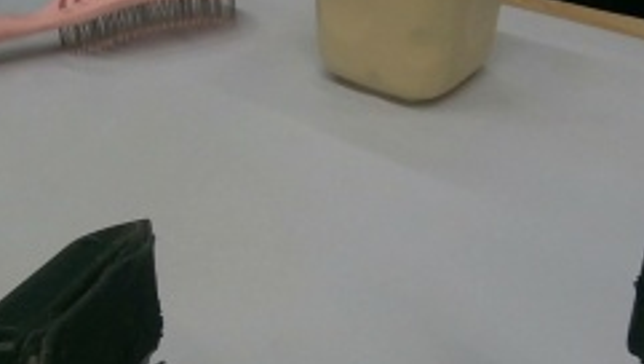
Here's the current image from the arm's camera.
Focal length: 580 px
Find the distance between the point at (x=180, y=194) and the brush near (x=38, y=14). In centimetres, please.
Roughly 18.6 centimetres.
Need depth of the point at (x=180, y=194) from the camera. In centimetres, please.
Roughly 25.4 centimetres.
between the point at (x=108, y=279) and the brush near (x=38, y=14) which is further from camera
The brush near (x=38, y=14).
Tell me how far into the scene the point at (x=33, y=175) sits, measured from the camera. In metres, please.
Roughly 0.267 metres.
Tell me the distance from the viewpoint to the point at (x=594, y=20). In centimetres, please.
Roughly 46.1 centimetres.
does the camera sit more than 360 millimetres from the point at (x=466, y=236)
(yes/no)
No.
